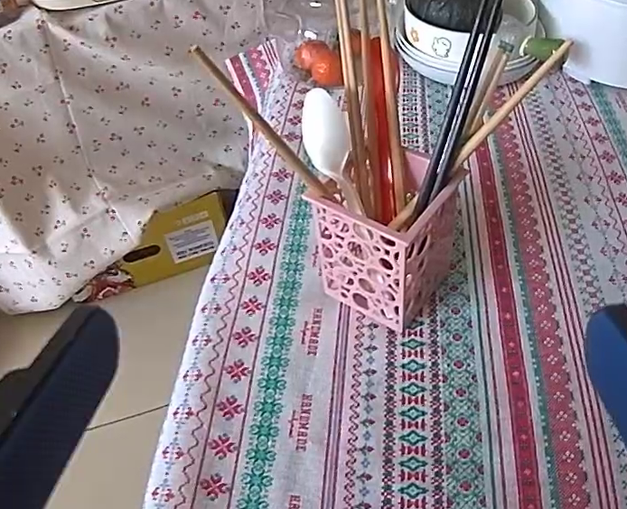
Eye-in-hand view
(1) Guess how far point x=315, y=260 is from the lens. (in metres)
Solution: Approximately 0.429 metres
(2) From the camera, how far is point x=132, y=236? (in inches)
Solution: Approximately 27.6 inches
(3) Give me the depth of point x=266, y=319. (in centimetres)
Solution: Approximately 39.8 centimetres
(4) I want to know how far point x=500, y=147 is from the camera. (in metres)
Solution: Approximately 0.495 metres
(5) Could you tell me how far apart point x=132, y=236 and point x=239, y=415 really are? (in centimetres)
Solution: Approximately 41.9 centimetres
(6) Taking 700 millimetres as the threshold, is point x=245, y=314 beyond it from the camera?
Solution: No
